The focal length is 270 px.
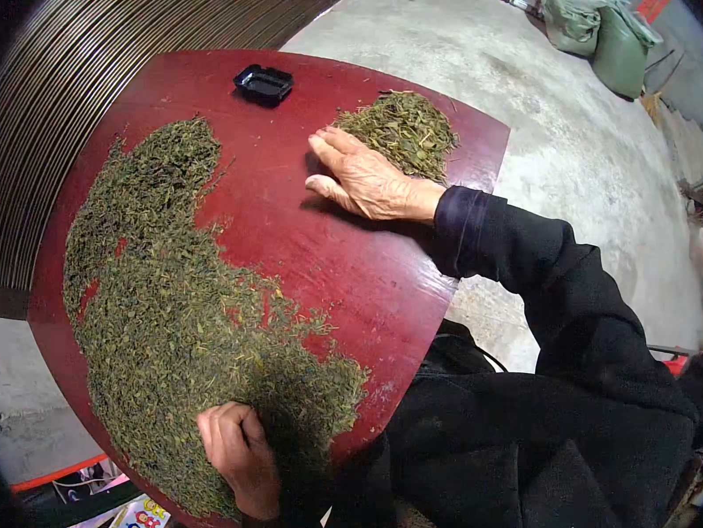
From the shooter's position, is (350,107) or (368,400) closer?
(368,400)

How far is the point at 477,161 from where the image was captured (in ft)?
1.033

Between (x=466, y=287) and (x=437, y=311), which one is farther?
(x=466, y=287)

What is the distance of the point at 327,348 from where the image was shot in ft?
0.968

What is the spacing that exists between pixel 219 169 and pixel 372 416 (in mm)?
381

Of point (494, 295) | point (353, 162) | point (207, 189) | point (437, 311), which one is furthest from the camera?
point (494, 295)

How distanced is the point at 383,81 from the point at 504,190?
2.710ft

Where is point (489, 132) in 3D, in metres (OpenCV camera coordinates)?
(0.196, -0.191, 0.321)

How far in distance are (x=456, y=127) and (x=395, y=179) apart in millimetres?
155

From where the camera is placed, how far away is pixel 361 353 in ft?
0.954

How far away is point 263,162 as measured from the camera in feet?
1.111

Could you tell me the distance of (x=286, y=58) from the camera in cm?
36.2

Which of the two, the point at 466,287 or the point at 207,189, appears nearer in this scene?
the point at 207,189

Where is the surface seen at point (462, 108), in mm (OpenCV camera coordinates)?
(163, -232, 330)

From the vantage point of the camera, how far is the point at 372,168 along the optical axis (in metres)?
0.269

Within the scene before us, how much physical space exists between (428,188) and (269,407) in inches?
11.91

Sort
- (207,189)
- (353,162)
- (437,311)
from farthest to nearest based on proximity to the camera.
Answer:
(207,189)
(437,311)
(353,162)

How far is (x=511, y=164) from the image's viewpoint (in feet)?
3.080

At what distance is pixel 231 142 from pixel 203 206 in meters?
0.105

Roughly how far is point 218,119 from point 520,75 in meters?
1.577

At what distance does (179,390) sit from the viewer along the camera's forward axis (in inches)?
9.86

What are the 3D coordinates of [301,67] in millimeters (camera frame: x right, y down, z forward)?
(-86, -324, 358)

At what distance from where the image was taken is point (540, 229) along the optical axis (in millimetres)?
214
